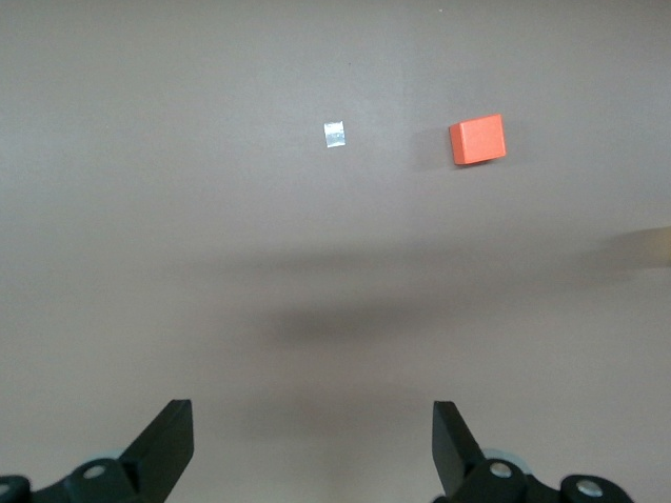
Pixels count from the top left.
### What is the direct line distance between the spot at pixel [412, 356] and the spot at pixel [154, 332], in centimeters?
38 cm

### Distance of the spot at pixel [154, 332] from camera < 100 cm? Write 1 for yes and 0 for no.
1

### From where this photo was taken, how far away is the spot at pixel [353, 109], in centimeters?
52 cm

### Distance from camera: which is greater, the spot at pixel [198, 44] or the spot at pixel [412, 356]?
The spot at pixel [412, 356]

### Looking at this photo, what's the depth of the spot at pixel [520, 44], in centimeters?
50 cm

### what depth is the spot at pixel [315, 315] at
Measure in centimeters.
58 cm

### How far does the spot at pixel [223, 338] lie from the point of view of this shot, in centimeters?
59 cm

